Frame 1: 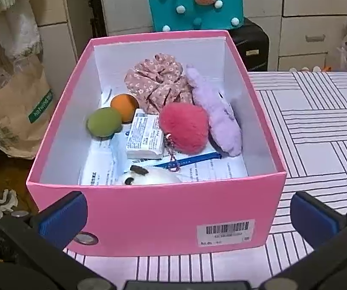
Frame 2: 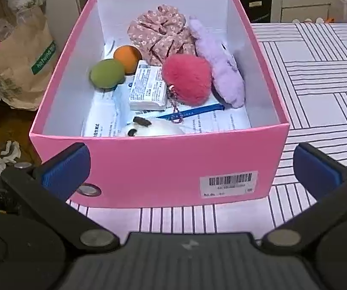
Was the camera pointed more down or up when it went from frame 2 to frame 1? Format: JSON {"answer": "up"}
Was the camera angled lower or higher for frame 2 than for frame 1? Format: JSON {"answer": "lower"}
